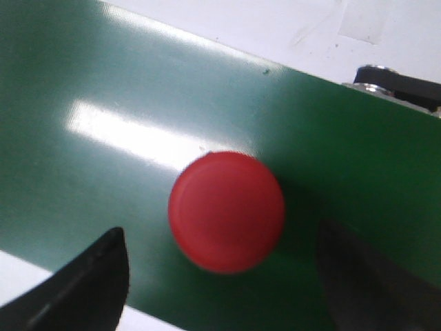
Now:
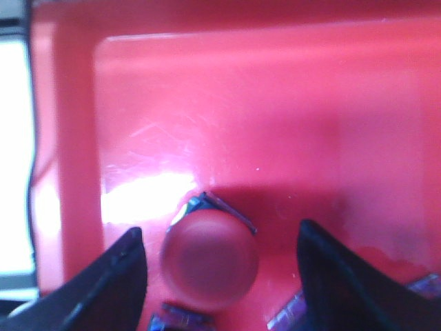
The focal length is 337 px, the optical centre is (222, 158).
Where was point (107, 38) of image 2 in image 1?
out of view
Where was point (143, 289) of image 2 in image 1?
on the gripper
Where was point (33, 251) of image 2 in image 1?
out of view
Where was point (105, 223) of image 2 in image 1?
out of view
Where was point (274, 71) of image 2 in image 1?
out of view
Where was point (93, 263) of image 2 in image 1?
on the gripper
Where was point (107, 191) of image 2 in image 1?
out of view
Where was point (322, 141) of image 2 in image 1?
out of view
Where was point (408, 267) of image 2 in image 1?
out of view
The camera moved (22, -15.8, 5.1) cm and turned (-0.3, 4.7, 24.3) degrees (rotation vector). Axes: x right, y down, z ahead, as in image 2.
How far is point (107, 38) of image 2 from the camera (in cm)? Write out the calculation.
Same point in image 1: out of view, so can't triangulate
Depth by eye ≈ 20.4 cm
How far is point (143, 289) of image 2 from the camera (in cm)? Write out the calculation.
Same point in image 1: it moves with the camera, so can't triangulate
Depth by eye ≈ 11.1 cm
